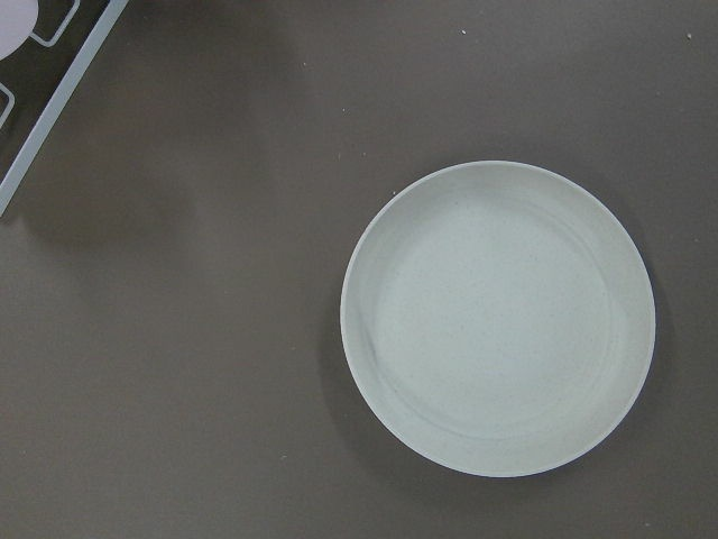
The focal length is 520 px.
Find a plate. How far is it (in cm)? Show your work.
Pixel: (499, 318)
Edges: (340, 318), (655, 318)
Size in pixels = 655 - 340 = 315 px
Real size ≈ 20.7 cm
Distance = focal length · real size / size in pixels = 520 · 20.7 / 315 = 34.2 cm
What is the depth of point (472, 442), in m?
0.340
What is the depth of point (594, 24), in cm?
38.5
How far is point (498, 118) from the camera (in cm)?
37.7
